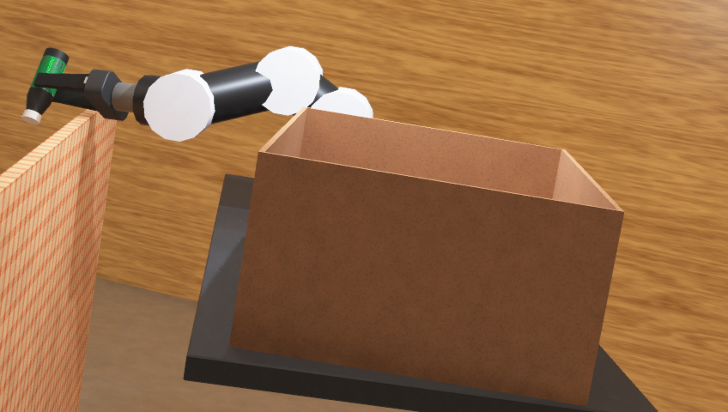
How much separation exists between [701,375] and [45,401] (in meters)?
2.77

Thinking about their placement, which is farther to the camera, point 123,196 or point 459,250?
point 123,196

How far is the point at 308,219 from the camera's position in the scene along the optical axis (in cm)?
150.2

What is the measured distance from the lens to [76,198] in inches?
89.05

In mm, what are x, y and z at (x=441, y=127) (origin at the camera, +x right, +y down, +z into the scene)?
(263, -266, 4684)

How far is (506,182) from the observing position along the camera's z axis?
2.08 metres

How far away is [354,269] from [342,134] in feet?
1.97

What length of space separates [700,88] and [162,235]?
1995mm

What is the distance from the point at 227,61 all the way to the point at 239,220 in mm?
2696

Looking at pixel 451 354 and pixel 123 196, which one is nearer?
pixel 451 354

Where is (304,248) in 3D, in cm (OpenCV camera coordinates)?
(-6.5, 4.6, 150.8)

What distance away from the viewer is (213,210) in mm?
4999

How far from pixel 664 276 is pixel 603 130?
516 millimetres

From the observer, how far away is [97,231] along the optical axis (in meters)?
2.70

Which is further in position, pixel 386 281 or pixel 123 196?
pixel 123 196

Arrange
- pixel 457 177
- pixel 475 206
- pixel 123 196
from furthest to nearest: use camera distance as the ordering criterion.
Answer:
pixel 123 196
pixel 457 177
pixel 475 206

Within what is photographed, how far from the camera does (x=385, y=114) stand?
474.6cm

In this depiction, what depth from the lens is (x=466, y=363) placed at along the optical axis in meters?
1.52

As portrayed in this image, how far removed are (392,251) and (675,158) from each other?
309.2 centimetres

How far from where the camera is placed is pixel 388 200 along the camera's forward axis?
1.50m

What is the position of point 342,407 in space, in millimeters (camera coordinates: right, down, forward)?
(-62, 595, 4085)

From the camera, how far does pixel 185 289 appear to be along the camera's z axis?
5.07 metres

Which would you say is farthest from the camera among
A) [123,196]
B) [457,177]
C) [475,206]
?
[123,196]
